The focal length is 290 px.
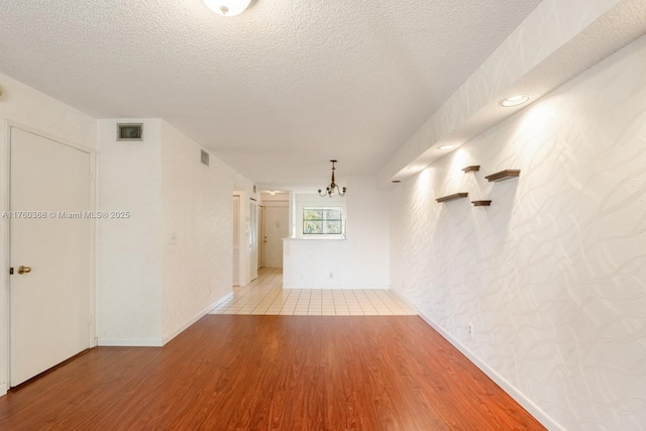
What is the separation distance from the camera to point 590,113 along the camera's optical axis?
4.90ft

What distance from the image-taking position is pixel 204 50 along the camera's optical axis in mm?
1790

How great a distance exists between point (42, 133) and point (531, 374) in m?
4.21

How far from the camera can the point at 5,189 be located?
7.11 feet

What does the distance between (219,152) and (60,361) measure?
9.62 feet

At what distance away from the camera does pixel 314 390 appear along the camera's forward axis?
224cm

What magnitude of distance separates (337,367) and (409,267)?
8.19 feet

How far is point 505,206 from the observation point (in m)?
2.18

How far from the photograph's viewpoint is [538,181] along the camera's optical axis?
72.8 inches

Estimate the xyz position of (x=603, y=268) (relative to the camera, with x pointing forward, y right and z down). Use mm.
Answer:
(1422, 1391, 266)

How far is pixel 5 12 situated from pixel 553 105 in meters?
3.11

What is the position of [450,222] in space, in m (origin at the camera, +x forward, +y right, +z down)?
(3.14, 1.40, 0.08)

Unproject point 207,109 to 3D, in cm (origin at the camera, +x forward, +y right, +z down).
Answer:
(270, -109, -100)

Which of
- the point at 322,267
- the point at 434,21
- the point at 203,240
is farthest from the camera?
the point at 322,267

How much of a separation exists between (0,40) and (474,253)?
12.2 ft

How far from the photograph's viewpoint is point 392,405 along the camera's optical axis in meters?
2.05

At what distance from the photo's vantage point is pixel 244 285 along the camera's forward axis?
6.20 meters

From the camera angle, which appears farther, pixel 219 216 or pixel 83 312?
pixel 219 216

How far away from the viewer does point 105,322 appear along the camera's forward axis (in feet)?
9.95

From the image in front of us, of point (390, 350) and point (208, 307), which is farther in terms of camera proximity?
point (208, 307)

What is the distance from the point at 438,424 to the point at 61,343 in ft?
10.7

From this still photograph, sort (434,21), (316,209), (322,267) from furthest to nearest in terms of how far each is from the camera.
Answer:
(316,209)
(322,267)
(434,21)
